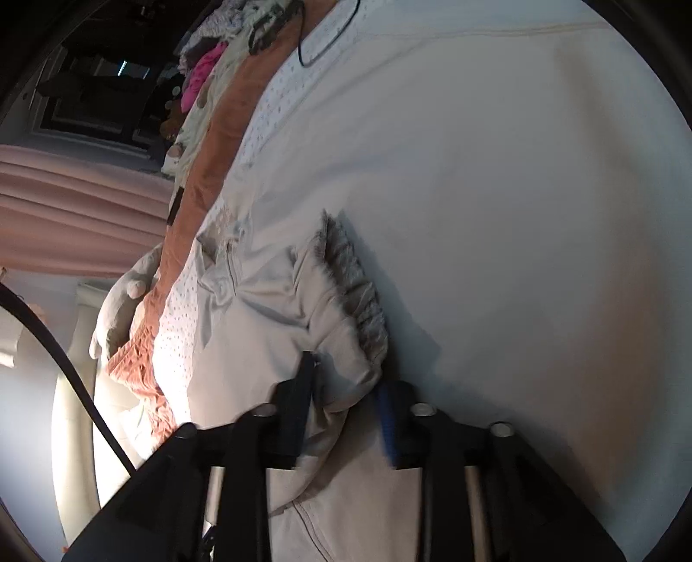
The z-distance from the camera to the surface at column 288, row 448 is 6.4 centimeters.
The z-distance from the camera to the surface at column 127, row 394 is 89.7 centimeters.
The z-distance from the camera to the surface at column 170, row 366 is 57.3 centimeters.
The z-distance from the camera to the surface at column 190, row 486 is 4.6 centimeters.
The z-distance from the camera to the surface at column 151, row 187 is 103.5 centimeters.
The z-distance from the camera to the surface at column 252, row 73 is 36.1 centimeters.
